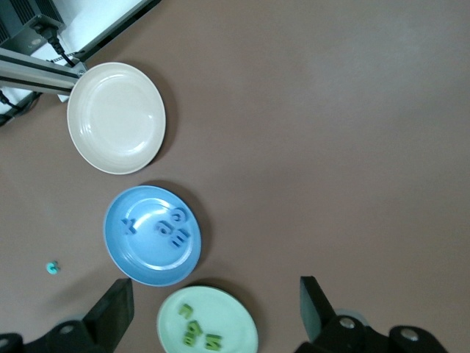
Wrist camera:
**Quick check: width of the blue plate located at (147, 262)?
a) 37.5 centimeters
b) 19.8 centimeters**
b

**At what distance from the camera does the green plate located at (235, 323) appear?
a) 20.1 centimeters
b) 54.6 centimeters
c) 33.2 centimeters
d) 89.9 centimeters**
b

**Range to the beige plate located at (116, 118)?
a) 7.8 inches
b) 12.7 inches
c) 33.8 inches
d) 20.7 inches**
d

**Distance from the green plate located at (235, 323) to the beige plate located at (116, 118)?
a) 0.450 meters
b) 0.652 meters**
a

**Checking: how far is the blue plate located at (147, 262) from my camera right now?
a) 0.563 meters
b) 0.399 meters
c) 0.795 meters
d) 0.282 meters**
a

